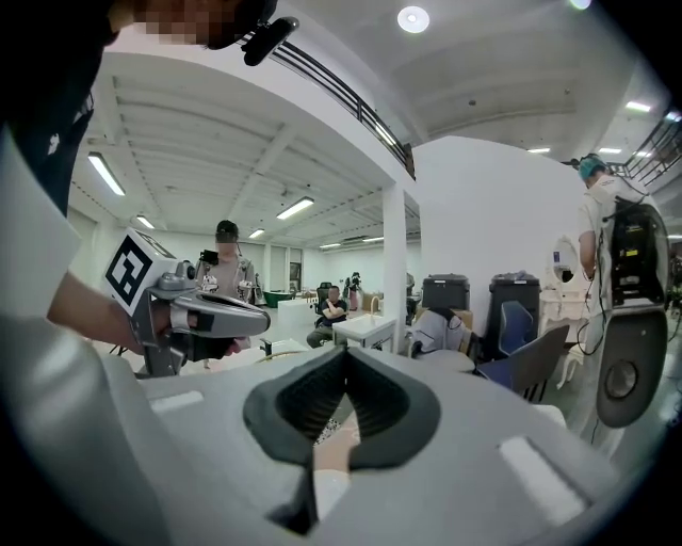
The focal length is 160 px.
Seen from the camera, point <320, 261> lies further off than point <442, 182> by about 3.41 m.
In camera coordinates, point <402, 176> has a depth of 2.18 m.
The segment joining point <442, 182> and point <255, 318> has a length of 3.20 m.
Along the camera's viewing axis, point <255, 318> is 0.15 m out.
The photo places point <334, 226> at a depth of 4.77 m.
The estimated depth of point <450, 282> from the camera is 1.67 m.
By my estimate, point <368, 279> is 5.96 m from the camera.
